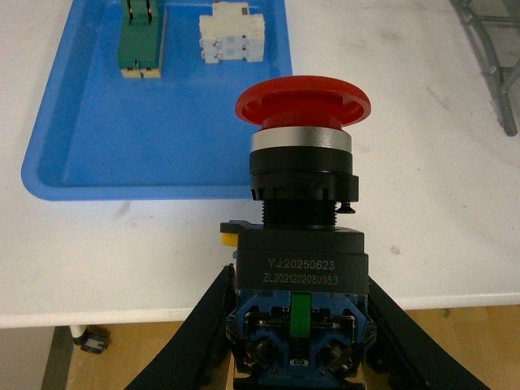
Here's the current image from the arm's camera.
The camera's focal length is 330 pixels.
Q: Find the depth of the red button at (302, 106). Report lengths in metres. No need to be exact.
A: 0.08 m
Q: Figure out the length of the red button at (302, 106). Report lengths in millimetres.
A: 32 mm
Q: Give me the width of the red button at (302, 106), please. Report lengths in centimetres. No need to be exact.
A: 1 cm
